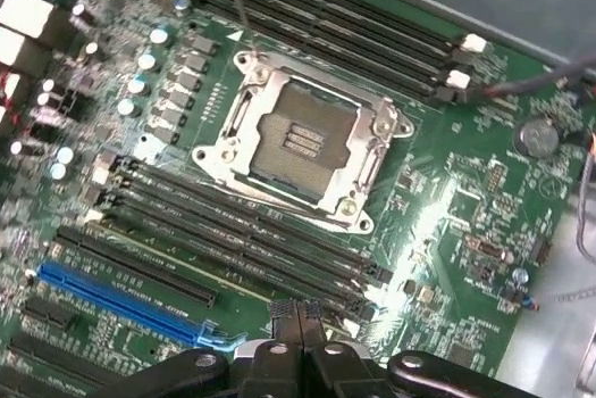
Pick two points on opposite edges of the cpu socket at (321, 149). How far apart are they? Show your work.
True span ≈ 8.3 cm
Edges: (230, 112), (376, 172)
Apparent span = √((376 − 230)² + (172 − 112)²) = 158 px
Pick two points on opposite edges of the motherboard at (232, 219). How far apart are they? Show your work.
True span ≈ 29.0 cm
Edges: (1, 159), (527, 297)
Apparent span = √((527 − 1)² + (297 − 159)²) = 544 px
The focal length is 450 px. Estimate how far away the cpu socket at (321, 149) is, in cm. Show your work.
Distance from the camera = focal length × true span / apparent span = 450 × 8.3 / 158 = 23.6 cm
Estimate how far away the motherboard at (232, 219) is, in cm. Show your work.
Distance from the camera = focal length × true span / apparent span = 450 × 29.0 / 544 = 24.0 cm
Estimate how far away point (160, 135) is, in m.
0.23
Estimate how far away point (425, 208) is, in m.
0.24
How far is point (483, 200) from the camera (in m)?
0.24
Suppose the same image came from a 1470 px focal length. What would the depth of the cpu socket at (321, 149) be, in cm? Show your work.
Distance from the camera = focal length × true span / apparent span = 1470 × 8.3 / 158 = 77.2 cm
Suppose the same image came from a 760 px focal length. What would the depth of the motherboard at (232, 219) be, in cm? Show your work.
Distance from the camera = focal length × true span / apparent span = 760 × 29.0 / 544 = 40.5 cm
